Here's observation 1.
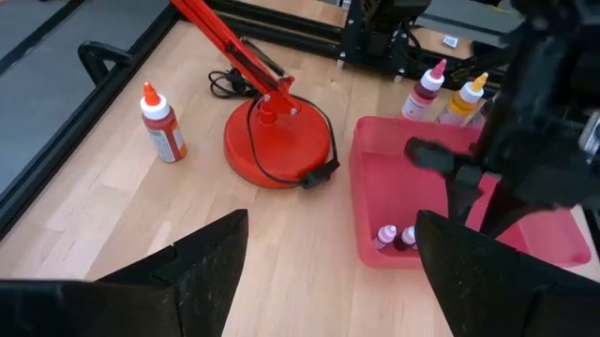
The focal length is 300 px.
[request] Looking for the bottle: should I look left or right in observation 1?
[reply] Left.
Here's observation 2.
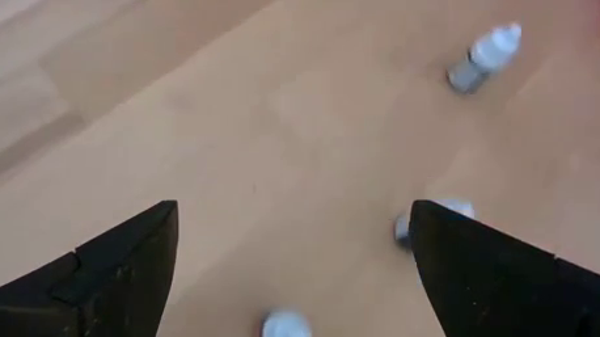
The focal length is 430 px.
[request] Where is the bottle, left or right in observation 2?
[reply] Right.
